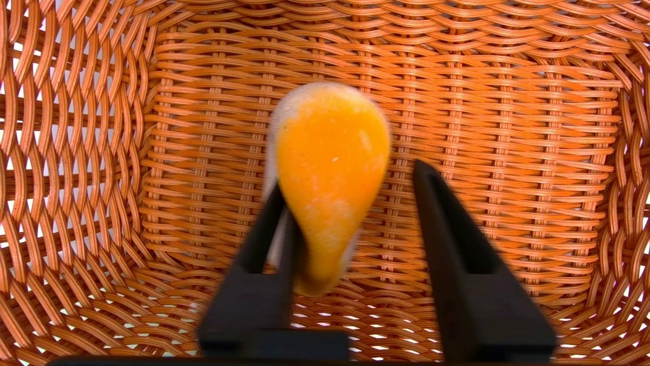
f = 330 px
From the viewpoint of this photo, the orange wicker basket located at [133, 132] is 16 cm away.
